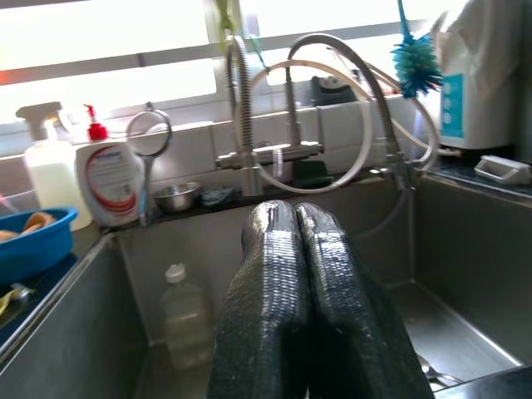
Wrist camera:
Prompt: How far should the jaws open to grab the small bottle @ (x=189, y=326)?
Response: 7.3cm

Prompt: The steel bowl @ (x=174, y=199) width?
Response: 7.0cm

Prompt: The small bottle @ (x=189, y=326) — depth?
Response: 51.8cm

